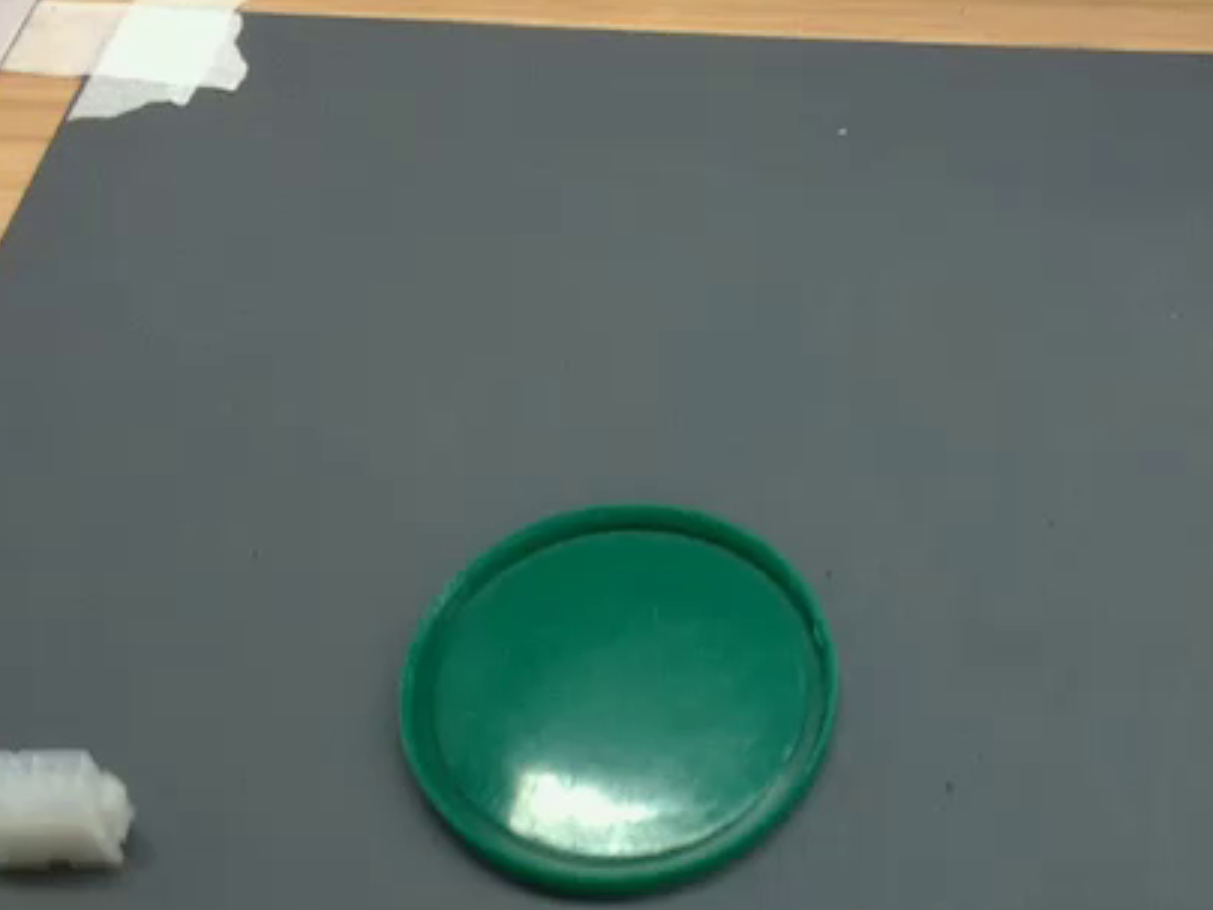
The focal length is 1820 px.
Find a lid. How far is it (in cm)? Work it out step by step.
Location: (620, 701)
Endpoints: (400, 701), (836, 701)
Span in the image = 836 - 400 = 436 px
True span ~ 8.5 cm
Depth = focal length * true span / span in the image = 1820 * 8.5 / 436 = 35.5 cm
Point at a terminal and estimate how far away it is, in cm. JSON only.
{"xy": [37, 809], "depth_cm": 33.3}
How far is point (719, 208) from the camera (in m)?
0.441
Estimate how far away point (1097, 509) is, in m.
0.380
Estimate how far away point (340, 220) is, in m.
0.448
